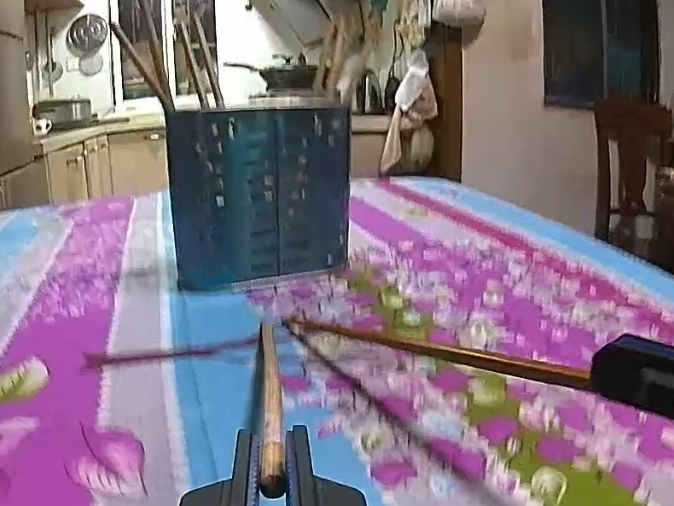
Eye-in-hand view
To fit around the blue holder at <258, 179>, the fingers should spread 14.1 centimeters.
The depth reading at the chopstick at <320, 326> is 34.1 centimeters.
